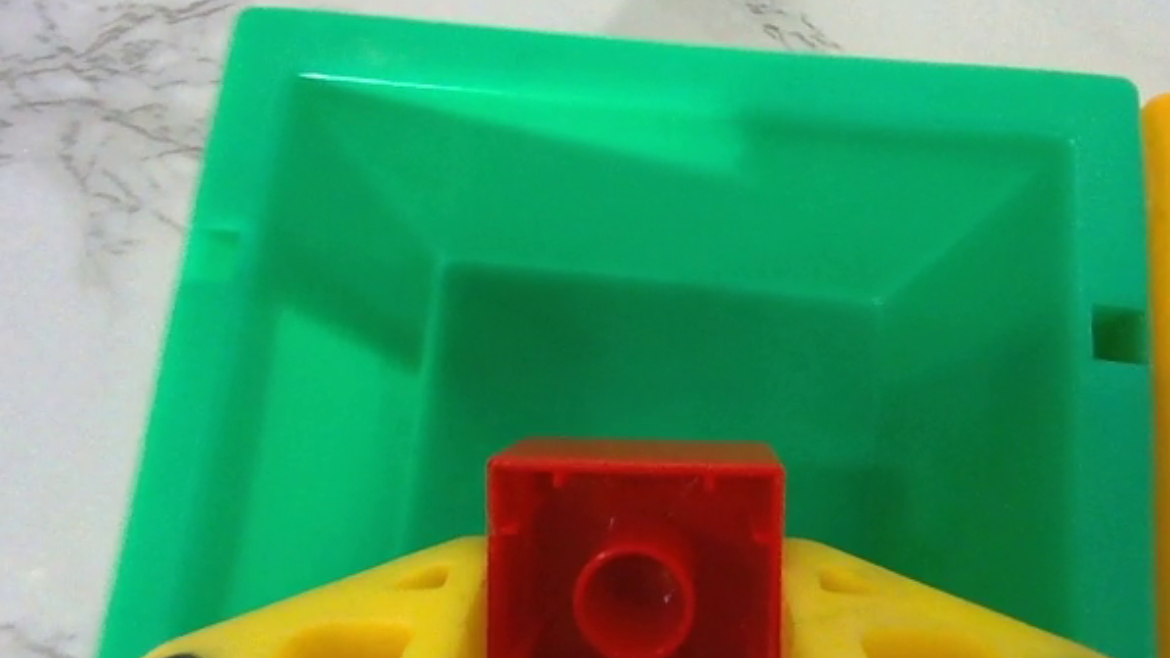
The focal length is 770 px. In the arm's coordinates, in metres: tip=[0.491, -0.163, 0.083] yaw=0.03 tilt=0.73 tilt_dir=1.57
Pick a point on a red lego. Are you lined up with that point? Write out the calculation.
Red lego: pixel (633, 613)
Spot straight below the gripper: (633, 582)
Offset right in the image ≈ 0.000 m
Offset up in the image ≈ -0.002 m
Image right, in the arm's axes = (cos(yaw), sin(yaw)) = (cos(0.03), sin(0.03)) = (1.000, 0.030)
Image up, in the arm's axes = (-sin(yaw), cos(yaw)) = (-0.030, 1.000)
Move = offset right × image right + offset up × image up = 0.000 × (1.000, 0.030) + (-0.002) × (-0.030, 1.000) = (0.000, -0.002) m
Target = tip + move = (0.491, -0.163) + (0.000, -0.002) = (0.491, -0.165) m
Distance to move = √(0.000² + (-0.002)²) = 0.002 m
Lined up (within 0.02 m)? 0.002 < 0.02, so yes
